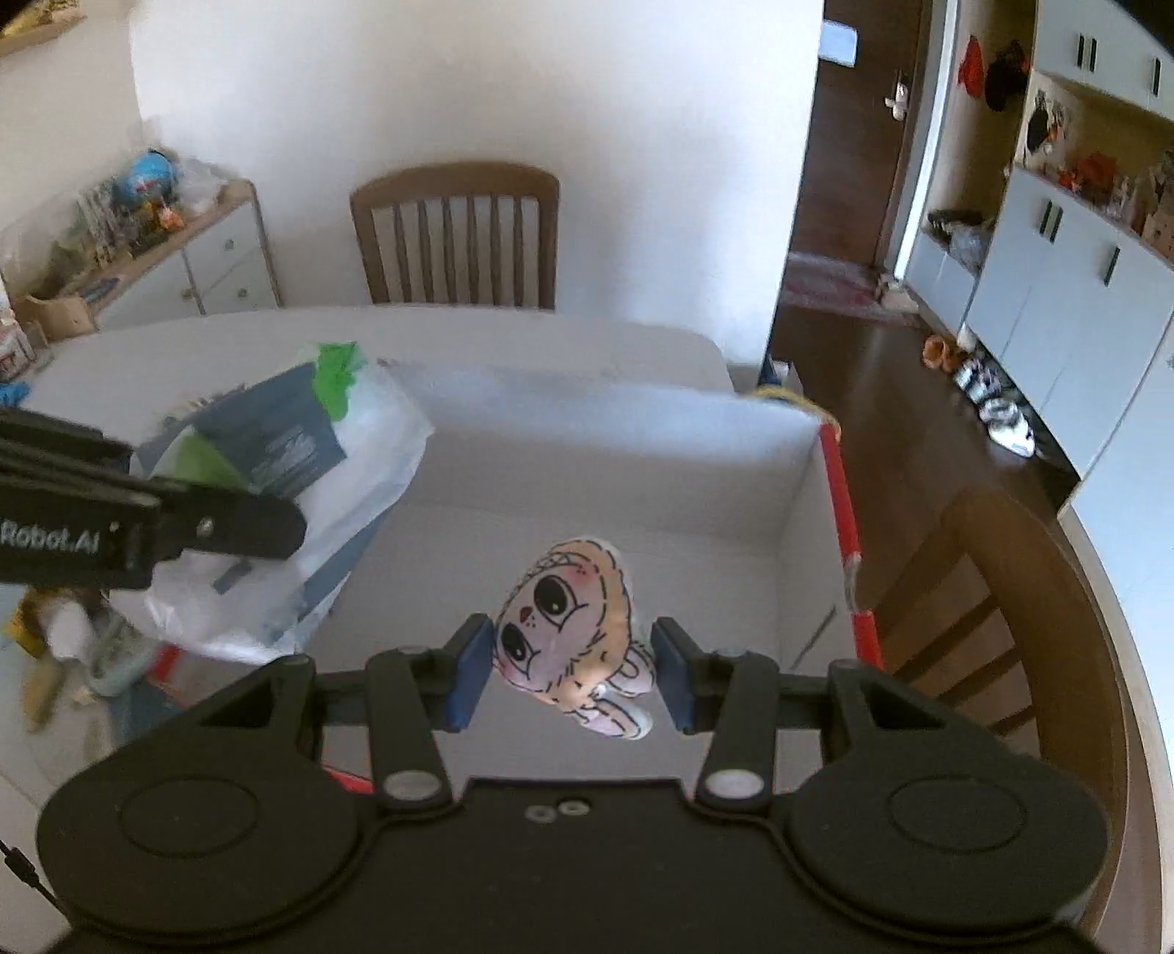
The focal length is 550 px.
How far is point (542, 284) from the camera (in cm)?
114.1
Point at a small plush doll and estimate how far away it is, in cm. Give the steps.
Location: (569, 624)
Edges: (542, 557), (594, 731)
Size in the image = sqrt((594 - 542)**2 + (731 - 557)**2) = 182 px
Real size ~ 4.8 cm
Depth = focal length * real size / size in the image = 550 * 4.8 / 182 = 14.5 cm
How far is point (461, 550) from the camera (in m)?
0.35
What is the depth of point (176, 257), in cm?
83.3
